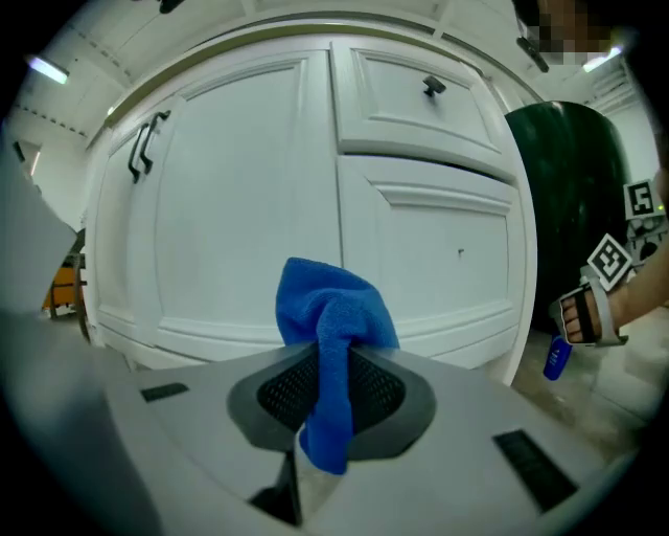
I'd like to know the distance between the door panels @ column 241, row 199 and the cloth @ column 328, row 313.
about 144 millimetres
I'd like to know the distance between point column 461, row 276 and point column 279, row 315.
about 203 millimetres
I'd like to know the distance between point column 200, row 191 and point column 247, row 230.
about 85 millimetres
I'd like to know the distance between point column 212, row 358 and point column 417, row 209.
about 304 millimetres
So how much further back is the door panels @ column 241, row 199 than the cloth @ column 328, row 313, then?
about 43 millimetres
Point column 279, row 315 vs point column 212, row 358: is the first one nearer the camera? (yes/no)
yes
Does point column 461, row 276 sit beyond the 400 millimetres mark from the camera? (yes/no)
no
